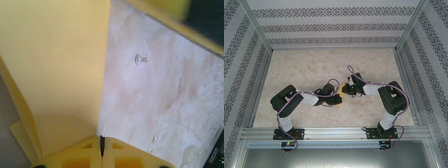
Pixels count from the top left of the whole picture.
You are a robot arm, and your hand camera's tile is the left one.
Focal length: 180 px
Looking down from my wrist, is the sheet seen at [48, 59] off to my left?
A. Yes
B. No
A.
